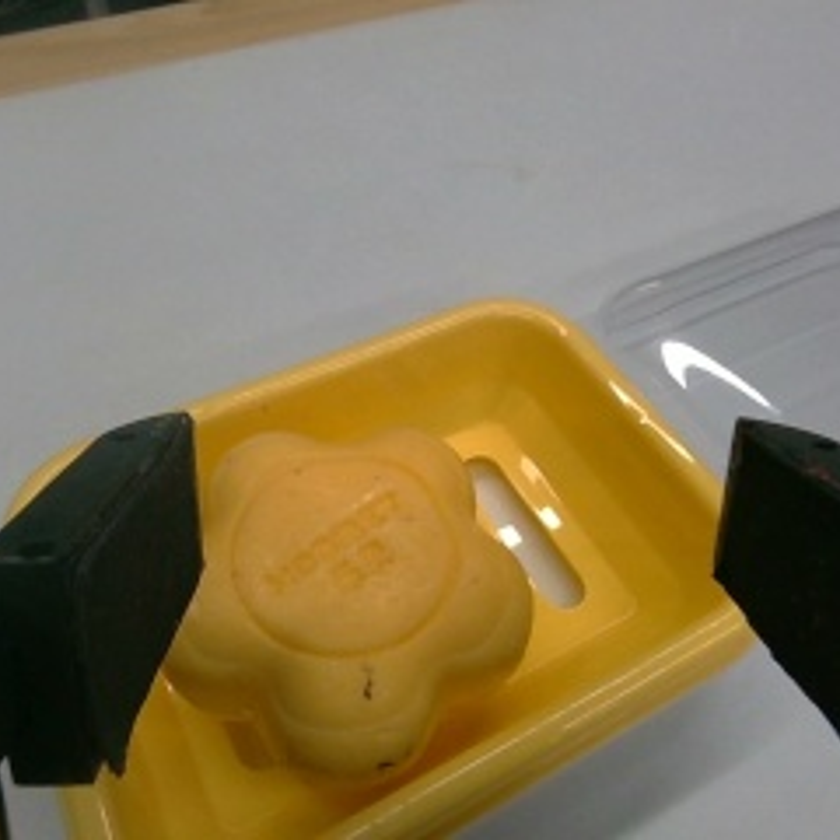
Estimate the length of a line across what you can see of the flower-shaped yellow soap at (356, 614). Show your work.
Real size ~ 6.0 cm
Opposite edges: (316, 772), (403, 433)
Size in pixels = sqrt((403 - 316)**2 + (772 - 433)**2) = 350 px
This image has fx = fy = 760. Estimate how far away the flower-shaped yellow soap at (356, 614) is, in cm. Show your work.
Depth = focal length * real size / size in pixels = 760 * 6.0 / 350 = 13.0 cm
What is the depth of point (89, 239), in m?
0.24
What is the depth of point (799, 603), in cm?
8.0
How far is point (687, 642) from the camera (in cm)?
13.0
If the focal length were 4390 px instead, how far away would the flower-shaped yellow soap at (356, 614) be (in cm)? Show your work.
Depth = focal length * real size / size in pixels = 4390 * 6.0 / 350 = 75.3 cm
